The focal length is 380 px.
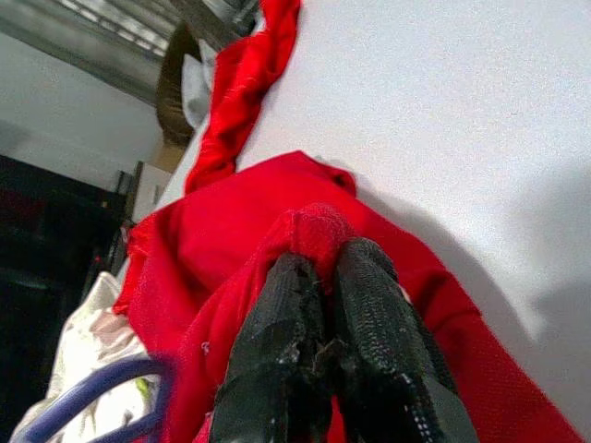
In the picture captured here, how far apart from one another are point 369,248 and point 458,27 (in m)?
0.195

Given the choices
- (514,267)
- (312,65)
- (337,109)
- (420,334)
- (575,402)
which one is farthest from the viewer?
(312,65)

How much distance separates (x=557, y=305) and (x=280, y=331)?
0.114 meters

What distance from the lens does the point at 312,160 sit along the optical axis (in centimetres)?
28.4

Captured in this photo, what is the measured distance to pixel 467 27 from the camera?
211 mm

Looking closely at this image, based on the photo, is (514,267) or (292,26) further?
(292,26)

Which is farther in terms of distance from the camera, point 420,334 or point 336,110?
point 336,110

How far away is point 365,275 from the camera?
74 mm

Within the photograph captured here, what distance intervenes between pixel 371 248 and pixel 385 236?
0.329 feet

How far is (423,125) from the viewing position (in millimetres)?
214

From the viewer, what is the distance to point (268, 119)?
0.425 meters

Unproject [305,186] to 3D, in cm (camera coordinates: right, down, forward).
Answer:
(0.6, -2.0, 25.1)

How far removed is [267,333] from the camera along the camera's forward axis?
65 mm

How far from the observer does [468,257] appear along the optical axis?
6.34 inches

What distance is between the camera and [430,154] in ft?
0.661

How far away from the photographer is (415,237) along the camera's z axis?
17.5cm

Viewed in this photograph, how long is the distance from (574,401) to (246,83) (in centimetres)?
42.4

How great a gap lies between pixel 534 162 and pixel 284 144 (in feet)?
0.798

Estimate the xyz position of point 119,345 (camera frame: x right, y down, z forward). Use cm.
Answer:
(-21.9, 16.0, 46.0)

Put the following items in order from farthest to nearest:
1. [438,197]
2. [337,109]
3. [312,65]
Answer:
[312,65]
[337,109]
[438,197]

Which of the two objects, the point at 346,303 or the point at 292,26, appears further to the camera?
the point at 292,26

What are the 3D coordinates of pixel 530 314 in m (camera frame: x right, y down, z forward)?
(0.085, 0.035, 0.134)

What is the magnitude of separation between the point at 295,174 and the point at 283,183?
11 millimetres
